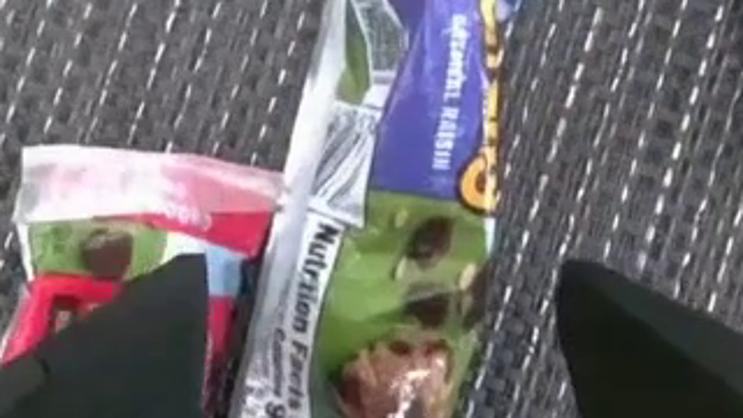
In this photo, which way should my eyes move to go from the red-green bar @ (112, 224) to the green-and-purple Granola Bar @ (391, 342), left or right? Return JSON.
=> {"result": "right"}
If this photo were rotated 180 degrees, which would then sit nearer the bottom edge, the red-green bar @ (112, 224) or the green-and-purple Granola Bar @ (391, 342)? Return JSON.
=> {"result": "the red-green bar"}
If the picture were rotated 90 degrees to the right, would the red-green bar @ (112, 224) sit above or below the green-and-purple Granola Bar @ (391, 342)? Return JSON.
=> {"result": "above"}
